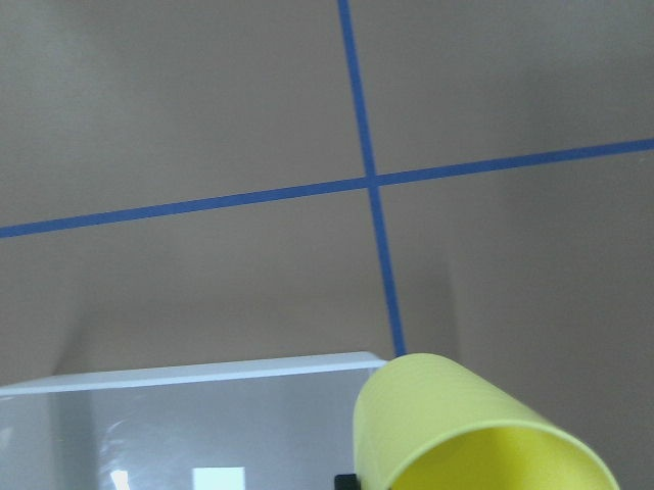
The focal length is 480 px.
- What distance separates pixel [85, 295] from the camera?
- approximately 17.8 inches
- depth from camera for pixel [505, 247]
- approximately 16.8 inches
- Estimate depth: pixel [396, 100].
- approximately 17.2 inches
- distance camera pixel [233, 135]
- approximately 17.7 inches
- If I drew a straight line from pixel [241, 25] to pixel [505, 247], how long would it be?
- approximately 12.7 inches
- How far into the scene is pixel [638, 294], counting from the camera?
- approximately 16.5 inches
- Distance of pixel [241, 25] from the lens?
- approximately 17.9 inches
